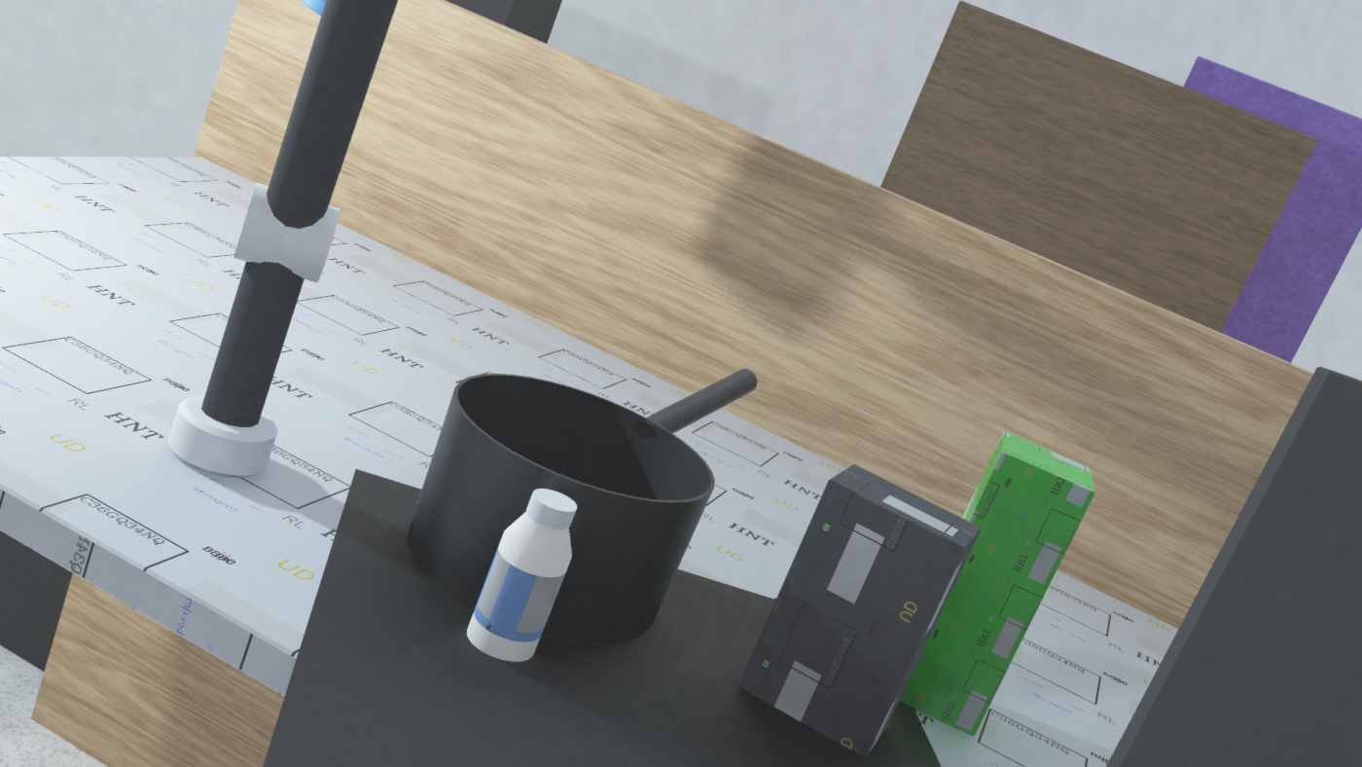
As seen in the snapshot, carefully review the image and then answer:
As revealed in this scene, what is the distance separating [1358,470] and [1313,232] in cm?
288.6

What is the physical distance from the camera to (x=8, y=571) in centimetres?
218.7

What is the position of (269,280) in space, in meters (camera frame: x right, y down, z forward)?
(-0.284, -0.071, 1.002)

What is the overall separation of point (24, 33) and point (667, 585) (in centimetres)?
373.0

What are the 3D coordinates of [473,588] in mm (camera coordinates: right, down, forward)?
(-141, 139, 985)

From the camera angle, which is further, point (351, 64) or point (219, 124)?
point (219, 124)

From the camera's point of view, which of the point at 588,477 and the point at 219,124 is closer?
the point at 588,477

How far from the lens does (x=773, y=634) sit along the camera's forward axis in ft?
3.32

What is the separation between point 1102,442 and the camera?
1.54 metres

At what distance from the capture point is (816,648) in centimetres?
100.0

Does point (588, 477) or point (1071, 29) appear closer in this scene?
point (588, 477)

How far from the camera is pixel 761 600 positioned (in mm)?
1189

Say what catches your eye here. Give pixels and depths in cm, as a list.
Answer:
- bottle (524, 579): 92.1 cm
- pot (603, 525): 96.5 cm

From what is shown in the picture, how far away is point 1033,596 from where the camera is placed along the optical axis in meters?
1.06

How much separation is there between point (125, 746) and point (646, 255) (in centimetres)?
105.2

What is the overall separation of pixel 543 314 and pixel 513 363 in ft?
0.67

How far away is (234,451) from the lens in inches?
40.38

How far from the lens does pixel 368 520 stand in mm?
1054
